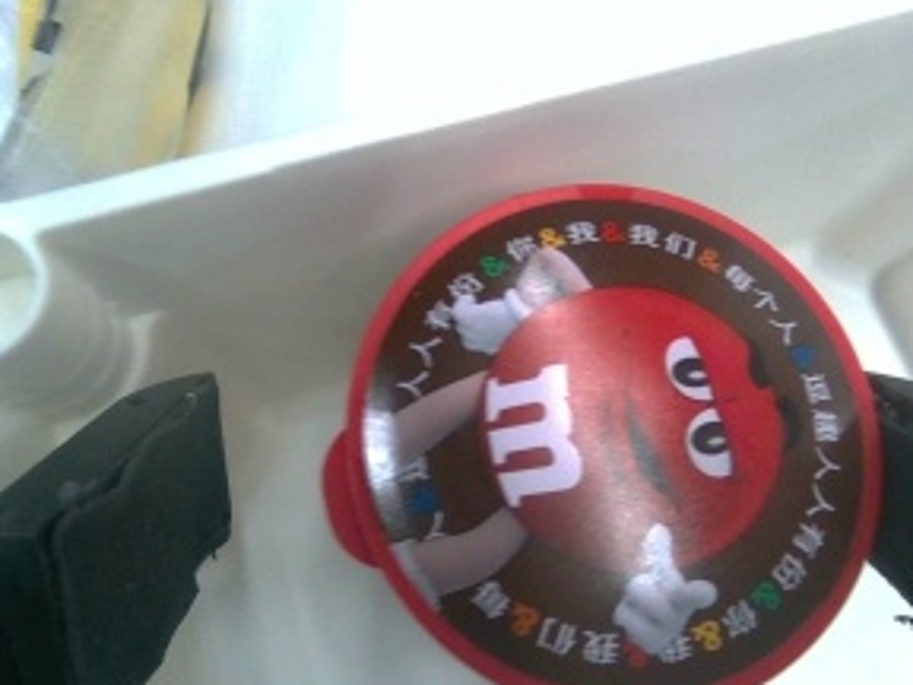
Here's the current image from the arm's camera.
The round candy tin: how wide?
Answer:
Looks like 2.5 inches.
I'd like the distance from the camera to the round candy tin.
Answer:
That's 3.1 inches.
